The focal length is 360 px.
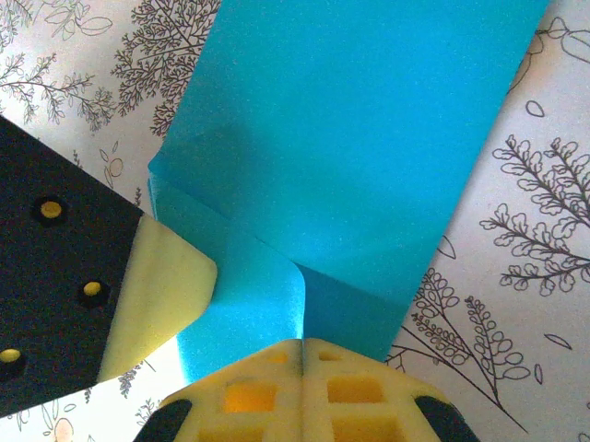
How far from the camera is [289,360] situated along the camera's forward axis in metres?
0.078

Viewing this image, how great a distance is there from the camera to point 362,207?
0.094 m

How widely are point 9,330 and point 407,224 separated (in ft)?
0.275

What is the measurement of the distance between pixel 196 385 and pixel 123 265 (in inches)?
1.09

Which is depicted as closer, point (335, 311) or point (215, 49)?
point (335, 311)

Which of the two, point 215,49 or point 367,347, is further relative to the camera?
point 215,49

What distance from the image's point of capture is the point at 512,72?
0.083 meters

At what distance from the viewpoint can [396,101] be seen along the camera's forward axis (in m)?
0.093

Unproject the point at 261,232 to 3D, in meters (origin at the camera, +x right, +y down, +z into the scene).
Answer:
(-0.011, 0.003, 0.106)

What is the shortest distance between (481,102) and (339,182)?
39 millimetres

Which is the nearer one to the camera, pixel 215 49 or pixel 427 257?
pixel 427 257

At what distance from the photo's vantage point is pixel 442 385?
0.082m

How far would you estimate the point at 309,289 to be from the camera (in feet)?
0.320

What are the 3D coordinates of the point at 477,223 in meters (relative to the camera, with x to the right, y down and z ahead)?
(0.042, 0.001, 0.083)

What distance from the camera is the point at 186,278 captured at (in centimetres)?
9.1

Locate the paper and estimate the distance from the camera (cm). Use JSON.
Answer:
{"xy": [359, 138], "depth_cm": 9.7}

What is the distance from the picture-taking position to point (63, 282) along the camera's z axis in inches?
2.61

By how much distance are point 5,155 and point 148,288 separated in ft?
0.116
